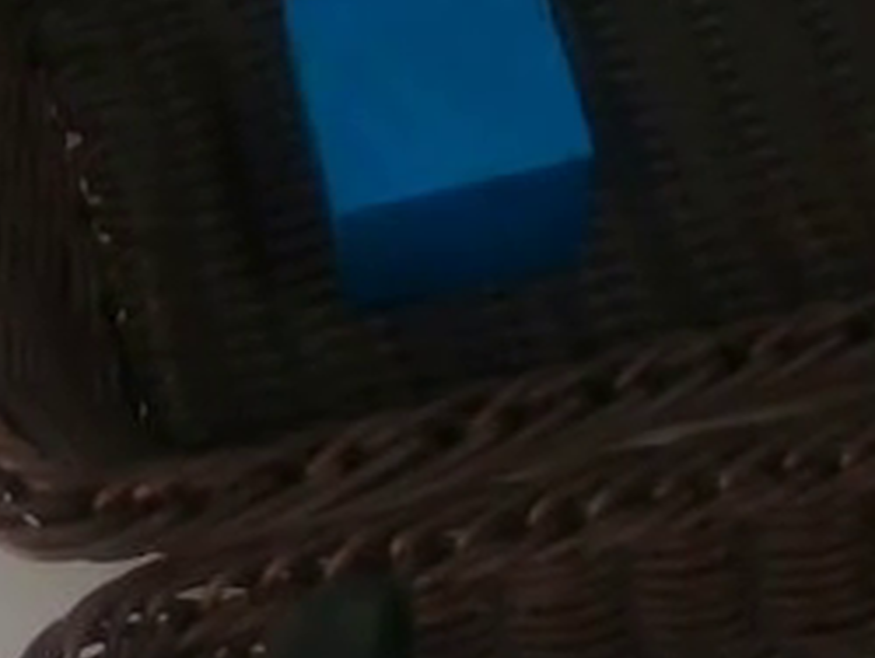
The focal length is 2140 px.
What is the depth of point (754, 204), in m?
0.45
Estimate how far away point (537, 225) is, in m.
0.41
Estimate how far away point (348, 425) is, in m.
0.36
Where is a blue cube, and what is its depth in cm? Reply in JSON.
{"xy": [435, 117], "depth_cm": 39.4}
